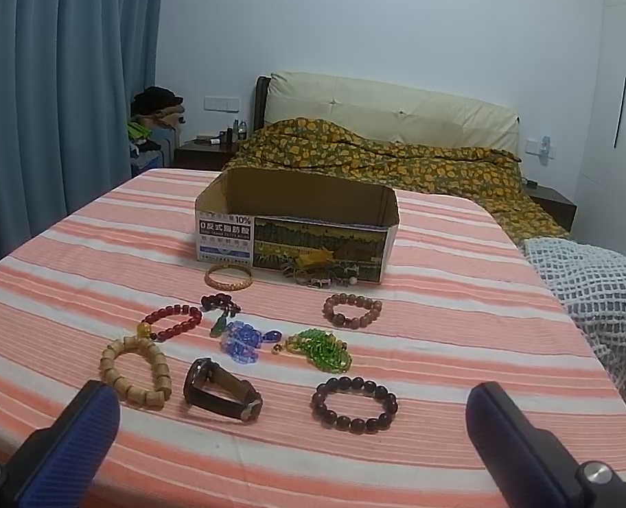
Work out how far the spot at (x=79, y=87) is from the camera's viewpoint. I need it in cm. 175.9
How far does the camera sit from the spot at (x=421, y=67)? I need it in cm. 254.4
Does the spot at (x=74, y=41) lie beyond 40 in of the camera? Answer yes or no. yes
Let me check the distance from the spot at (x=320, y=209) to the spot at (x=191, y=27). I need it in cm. 251.6
